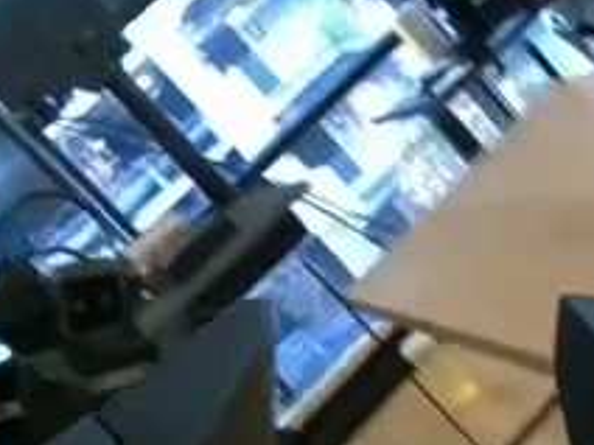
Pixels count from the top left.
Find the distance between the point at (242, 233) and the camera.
It's 117.4 cm away.
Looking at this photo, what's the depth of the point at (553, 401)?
Approximately 57.0 cm.
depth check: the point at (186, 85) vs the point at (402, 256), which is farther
My answer is the point at (186, 85).
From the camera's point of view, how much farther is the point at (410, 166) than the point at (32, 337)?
By about 305.5 cm.
